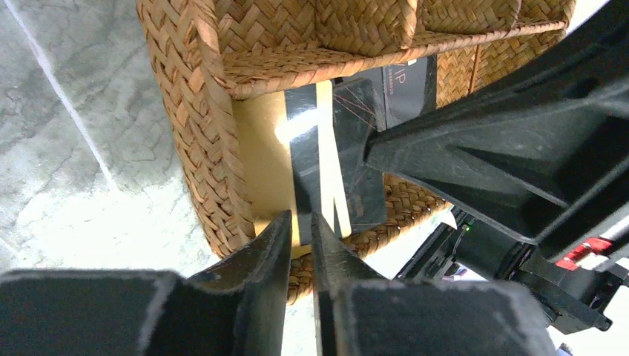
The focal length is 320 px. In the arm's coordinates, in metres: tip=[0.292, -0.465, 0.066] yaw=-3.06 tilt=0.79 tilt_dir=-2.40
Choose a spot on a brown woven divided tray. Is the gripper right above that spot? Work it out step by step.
Brown woven divided tray: pixel (236, 50)
Where the gripper would land: (297, 215)
Error right in the image ~ -0.004 m
Error up in the image ~ 0.071 m
Image right, in the arm's axes = (cos(yaw), sin(yaw)) = (cos(-3.06), sin(-3.06)) = (-0.997, -0.082)
Image up, in the arm's axes = (-sin(yaw), cos(yaw)) = (0.082, -0.997)
Move = error right * image right + error up * image up = -0.004 * (-0.997, -0.082) + 0.071 * (0.082, -0.997) = (0.010, -0.070) m
Target = tip + move = (0.292, -0.465) + (0.010, -0.070) = (0.302, -0.535) m
Distance to move = sqrt(0.010**2 + (-0.070)**2) = 0.071 m
Lined up (within 0.02 m)? 0.071 >= 0.02, so no
